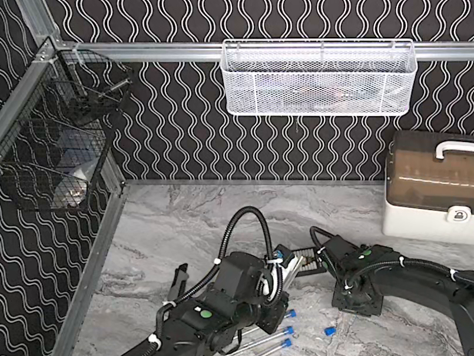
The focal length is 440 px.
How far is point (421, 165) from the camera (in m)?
0.963
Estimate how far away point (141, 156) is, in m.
1.204
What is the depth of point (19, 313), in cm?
85.5
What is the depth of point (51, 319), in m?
0.965
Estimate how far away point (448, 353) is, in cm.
92.5
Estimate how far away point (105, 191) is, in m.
1.233
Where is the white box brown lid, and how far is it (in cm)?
(440, 187), 93.8 cm
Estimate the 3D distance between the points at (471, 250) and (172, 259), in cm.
73.9
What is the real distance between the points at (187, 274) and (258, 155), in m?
0.384
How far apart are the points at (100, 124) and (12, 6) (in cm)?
31.6
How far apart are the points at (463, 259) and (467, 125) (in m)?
0.344
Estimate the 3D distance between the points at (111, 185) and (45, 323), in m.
0.449
